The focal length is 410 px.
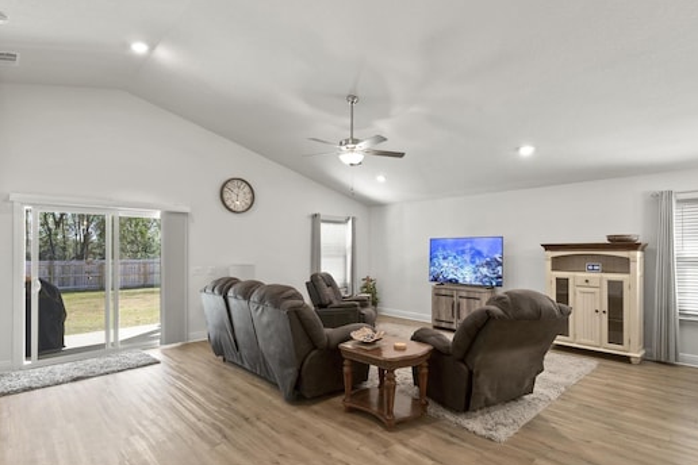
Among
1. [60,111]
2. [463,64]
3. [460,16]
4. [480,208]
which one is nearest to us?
[460,16]

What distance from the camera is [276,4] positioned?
3.42 m

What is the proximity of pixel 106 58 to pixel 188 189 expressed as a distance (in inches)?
82.6

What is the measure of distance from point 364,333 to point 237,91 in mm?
3361

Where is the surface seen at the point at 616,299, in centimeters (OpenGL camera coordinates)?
(339, -85, -498)

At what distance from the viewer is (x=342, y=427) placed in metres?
3.17

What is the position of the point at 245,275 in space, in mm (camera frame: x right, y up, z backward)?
(-1669, -701, -6673)

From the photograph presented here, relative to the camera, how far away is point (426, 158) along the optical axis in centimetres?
596

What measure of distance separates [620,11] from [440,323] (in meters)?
5.26

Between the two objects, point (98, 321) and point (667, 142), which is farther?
point (98, 321)

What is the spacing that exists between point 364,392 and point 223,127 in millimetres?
4518

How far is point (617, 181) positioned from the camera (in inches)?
212

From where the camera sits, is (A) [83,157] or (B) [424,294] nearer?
(A) [83,157]

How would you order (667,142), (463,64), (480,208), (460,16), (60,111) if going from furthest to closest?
(480,208) > (60,111) > (667,142) > (463,64) > (460,16)

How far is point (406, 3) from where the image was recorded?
10.1 ft

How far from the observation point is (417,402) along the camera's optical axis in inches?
139

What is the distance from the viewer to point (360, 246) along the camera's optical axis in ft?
29.0

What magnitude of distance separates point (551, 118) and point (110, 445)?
4.95 m

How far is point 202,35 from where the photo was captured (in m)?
4.14

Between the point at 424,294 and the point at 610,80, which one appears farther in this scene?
the point at 424,294

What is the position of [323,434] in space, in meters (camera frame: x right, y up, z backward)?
(-0.18, -1.54, -3.07)

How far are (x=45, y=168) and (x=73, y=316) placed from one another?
74.8 inches

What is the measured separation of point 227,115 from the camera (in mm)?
5836
